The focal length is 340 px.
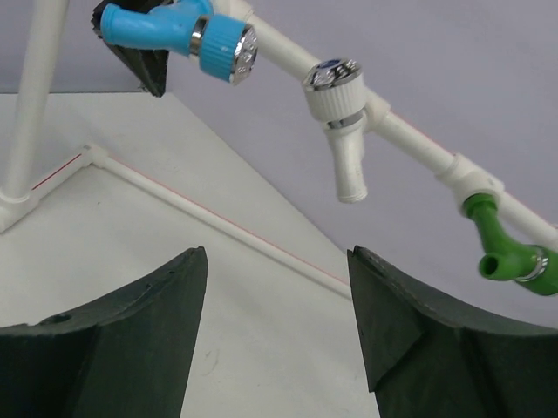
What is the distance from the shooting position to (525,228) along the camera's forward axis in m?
0.35

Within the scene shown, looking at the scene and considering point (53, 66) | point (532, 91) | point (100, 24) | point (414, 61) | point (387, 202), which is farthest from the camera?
point (387, 202)

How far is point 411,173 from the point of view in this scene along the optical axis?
2.405 feet

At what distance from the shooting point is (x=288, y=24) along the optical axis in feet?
2.47

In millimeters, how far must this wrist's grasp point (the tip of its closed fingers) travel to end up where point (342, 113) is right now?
108

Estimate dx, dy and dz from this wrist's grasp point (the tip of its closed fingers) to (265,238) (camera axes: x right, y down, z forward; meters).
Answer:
(-0.029, 0.035, 0.578)

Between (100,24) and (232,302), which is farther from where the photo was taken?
(232,302)

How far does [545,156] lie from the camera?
612 millimetres

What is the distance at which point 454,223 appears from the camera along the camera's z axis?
2.375 feet

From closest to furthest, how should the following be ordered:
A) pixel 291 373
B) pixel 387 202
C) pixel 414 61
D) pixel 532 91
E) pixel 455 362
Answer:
pixel 455 362, pixel 291 373, pixel 532 91, pixel 414 61, pixel 387 202

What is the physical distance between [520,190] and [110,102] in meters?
0.88

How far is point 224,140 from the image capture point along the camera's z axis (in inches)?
36.63

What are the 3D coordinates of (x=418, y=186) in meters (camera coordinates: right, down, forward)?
(0.301, -0.058, 0.734)

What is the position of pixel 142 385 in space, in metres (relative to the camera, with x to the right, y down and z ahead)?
(-0.032, 0.040, 0.079)

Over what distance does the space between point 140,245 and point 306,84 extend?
432mm

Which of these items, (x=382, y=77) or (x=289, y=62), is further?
(x=382, y=77)

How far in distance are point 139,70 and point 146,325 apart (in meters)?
0.38

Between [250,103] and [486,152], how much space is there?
54.1cm

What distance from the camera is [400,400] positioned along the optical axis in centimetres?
8.7

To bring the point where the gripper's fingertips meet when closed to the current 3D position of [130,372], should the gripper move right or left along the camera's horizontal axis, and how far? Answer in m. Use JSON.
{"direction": "left", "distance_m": 0.031}

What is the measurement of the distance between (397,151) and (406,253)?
24.1 centimetres

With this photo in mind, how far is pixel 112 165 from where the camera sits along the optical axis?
0.60 m

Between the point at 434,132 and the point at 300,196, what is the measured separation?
13.61 inches

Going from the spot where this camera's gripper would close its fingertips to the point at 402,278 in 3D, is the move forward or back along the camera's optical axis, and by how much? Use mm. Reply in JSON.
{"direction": "back", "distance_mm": 47}

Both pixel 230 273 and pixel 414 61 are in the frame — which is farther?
pixel 414 61

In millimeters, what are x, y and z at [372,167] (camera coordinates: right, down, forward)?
(209, -104, 767)

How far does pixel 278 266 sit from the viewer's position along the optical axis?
0.69 meters
